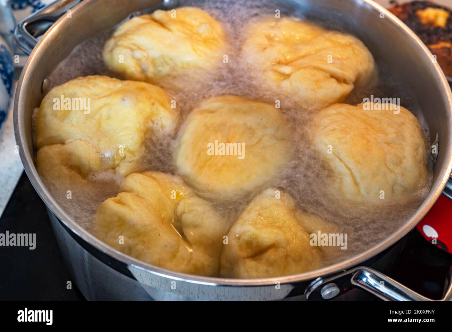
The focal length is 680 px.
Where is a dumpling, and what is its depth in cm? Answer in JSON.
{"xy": [99, 125], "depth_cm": 42.5}
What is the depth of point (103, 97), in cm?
43.1
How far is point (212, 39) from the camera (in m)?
0.480
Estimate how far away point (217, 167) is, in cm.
41.1
